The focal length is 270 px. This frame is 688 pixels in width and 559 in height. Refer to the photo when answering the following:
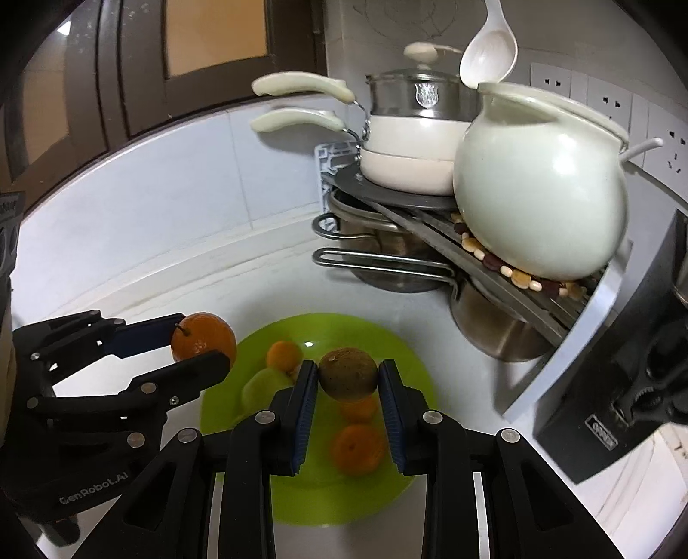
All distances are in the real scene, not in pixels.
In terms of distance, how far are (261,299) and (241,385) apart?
0.14 m

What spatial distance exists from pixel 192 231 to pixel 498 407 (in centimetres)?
47.7

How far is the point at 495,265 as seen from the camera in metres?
0.17

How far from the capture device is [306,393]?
3.73 inches

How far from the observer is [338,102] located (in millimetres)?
343

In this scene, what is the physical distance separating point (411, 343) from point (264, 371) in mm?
164

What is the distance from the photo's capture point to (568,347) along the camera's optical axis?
119mm

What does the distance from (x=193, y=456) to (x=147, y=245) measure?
0.41 meters

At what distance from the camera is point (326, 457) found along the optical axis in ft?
0.64

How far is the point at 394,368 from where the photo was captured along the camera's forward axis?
0.11m

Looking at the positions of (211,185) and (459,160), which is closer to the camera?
(459,160)

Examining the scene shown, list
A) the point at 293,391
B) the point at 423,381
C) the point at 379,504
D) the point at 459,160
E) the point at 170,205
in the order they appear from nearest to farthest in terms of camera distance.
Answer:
the point at 293,391 → the point at 379,504 → the point at 459,160 → the point at 423,381 → the point at 170,205

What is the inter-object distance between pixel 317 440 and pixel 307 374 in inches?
5.49

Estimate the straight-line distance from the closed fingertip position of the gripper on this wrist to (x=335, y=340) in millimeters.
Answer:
157

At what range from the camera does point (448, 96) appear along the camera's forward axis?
20.6cm

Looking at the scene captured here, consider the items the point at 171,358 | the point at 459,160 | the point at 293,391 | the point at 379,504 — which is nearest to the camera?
the point at 293,391

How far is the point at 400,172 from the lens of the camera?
25.6cm

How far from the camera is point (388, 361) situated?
11.5cm

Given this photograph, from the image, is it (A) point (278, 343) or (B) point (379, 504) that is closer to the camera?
(B) point (379, 504)

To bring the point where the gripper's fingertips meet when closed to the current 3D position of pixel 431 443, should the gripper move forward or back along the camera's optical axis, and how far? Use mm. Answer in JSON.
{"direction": "back", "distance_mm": 60}

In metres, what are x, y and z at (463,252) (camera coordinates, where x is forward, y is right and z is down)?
(0.197, 0.093, -0.035)

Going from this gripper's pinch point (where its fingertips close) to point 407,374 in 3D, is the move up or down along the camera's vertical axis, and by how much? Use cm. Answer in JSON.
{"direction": "down", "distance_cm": 3.9}

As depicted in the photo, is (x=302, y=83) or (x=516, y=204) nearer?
(x=516, y=204)

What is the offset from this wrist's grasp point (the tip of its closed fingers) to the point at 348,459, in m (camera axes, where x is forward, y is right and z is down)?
(0.038, -0.001, 0.083)

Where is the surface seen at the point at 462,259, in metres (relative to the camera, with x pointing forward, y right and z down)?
(0.194, 0.089, -0.028)

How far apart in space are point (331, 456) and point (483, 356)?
19.5cm

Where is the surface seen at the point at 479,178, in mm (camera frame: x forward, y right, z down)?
(151, 88, -79)
